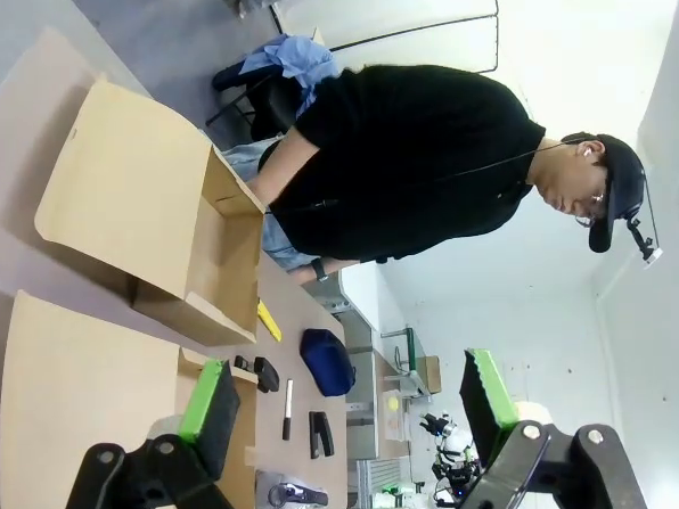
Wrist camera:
I'd like the distance from the camera to the point at <2, 157>. Roughly is fine.
=> about 30 cm
depth of the point at <426, 37>
Roughly is fine.
=> about 279 cm
What's the camera depth reading for the point at <138, 417>? Roughly is fine.
=> about 35 cm
